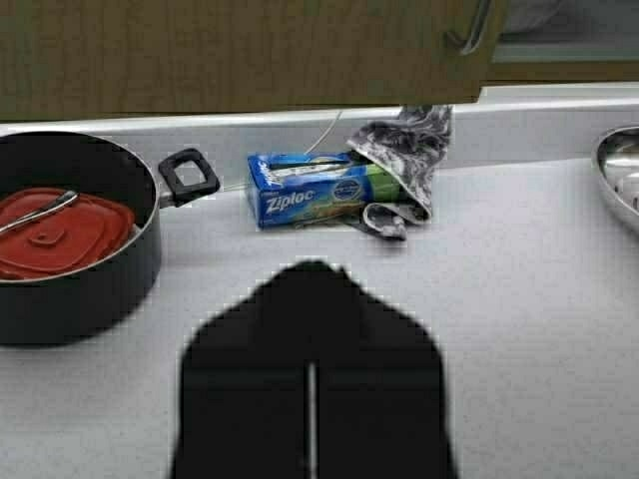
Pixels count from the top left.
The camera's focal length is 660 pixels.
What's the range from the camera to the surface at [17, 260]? 68.1 cm
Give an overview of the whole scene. A pale work surface holds a black pan with a red lid-like item and a metal utensil inside it, a Ziploc box with a crumpled silvery piece beside it, and part of a shiny metal bowl at the right edge. A brownish cabinet front with a metal handle runs along the top. A dark gripper fills the lower middle of the view.
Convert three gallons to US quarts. 12 quarts
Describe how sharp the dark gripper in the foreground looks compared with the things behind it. The gripper's edges look blurry, while the things behind it look sharper.
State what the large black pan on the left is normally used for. Cooking food
